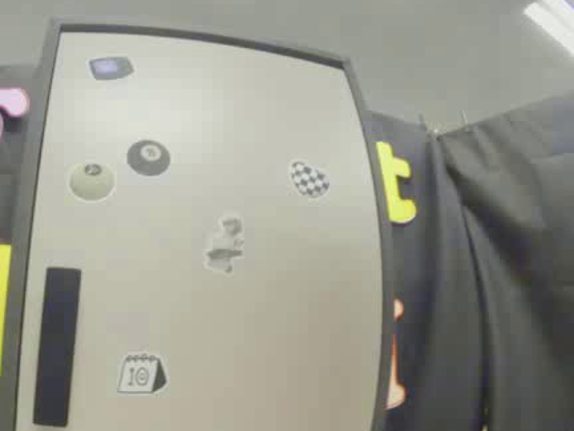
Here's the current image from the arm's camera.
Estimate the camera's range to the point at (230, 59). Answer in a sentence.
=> The depth is 53.5 centimeters.
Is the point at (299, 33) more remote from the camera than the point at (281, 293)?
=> Yes
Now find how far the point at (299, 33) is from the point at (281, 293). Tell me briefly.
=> approx 236.4 centimeters
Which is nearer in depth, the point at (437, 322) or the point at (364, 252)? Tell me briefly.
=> The point at (364, 252), by the look of it.
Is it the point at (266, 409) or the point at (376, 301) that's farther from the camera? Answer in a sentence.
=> The point at (376, 301) is the more distant one.
